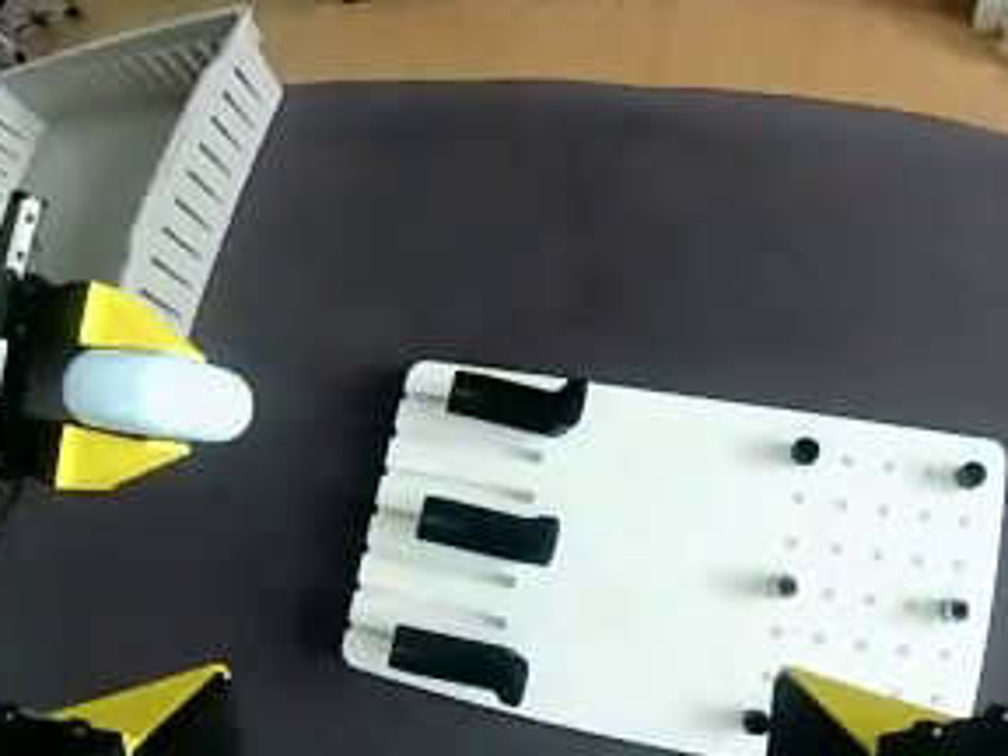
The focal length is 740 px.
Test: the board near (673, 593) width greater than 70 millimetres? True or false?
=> true
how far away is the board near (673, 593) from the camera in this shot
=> 31.7 centimetres
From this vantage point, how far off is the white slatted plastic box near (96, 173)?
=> 52.0 centimetres
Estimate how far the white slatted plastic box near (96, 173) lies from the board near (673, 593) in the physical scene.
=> 54.9 centimetres
